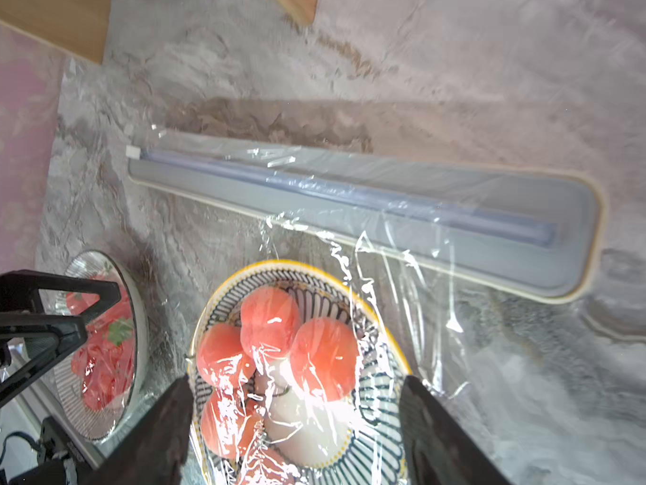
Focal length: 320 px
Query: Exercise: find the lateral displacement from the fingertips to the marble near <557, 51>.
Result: 155 mm right
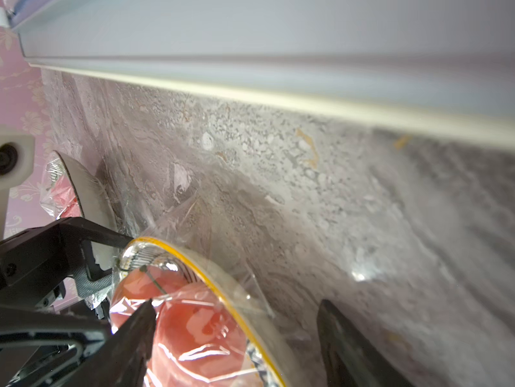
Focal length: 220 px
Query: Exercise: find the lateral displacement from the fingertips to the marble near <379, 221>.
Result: 51 mm right
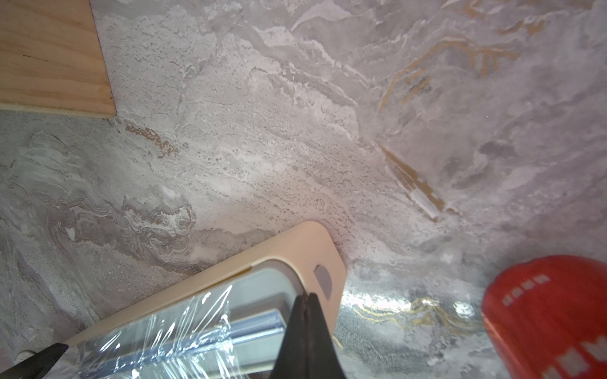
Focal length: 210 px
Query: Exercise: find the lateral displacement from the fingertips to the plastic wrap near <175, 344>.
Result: 77 mm left
